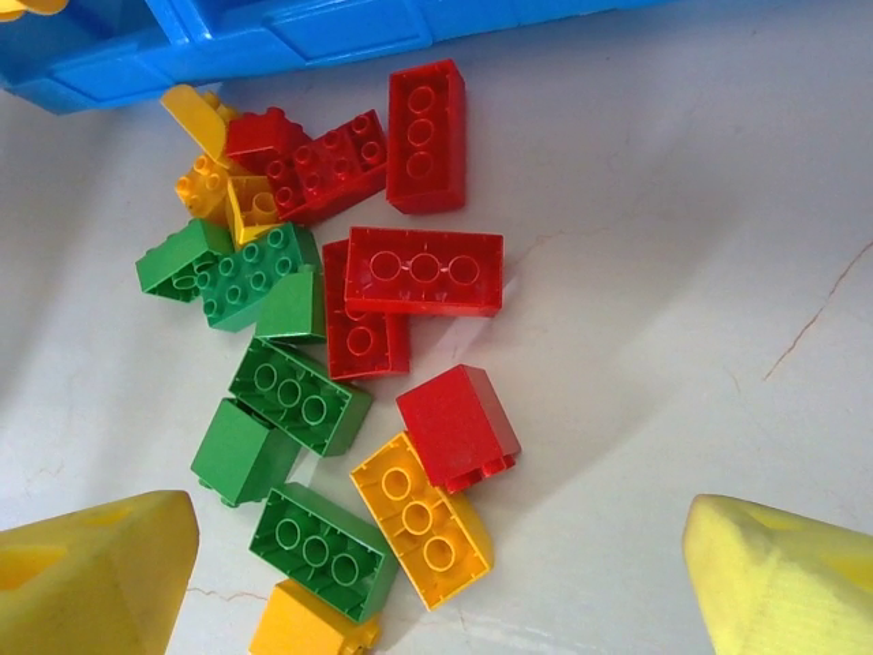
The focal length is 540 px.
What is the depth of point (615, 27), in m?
0.237
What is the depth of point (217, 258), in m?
0.277
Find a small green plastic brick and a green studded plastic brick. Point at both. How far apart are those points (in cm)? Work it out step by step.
Small green plastic brick: at (317, 542), depth ≈ 23.7 cm
Green studded plastic brick: at (243, 457), depth ≈ 24.1 cm
Difference across the image ≈ 5.0 cm
Depth difference = 24.1 − 23.7 = 0.4 cm
Straight-line distance = √(difference across the image² + depth difference²) = √(5.0² + 0.4²) = 5.0 cm
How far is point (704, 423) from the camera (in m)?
0.201
